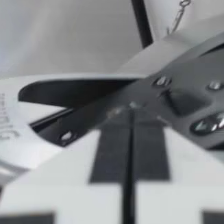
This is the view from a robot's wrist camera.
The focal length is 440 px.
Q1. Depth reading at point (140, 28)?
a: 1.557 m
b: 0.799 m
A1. b: 0.799 m

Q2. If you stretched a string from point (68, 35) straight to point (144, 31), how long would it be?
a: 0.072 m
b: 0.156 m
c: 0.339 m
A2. b: 0.156 m

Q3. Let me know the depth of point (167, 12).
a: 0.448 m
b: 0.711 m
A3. b: 0.711 m

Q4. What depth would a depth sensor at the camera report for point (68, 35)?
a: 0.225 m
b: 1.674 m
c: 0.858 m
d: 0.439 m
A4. c: 0.858 m

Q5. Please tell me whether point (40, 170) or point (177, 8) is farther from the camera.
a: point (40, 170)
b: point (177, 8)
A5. b: point (177, 8)

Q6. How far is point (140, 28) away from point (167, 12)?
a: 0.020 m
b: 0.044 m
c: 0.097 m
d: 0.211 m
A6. c: 0.097 m

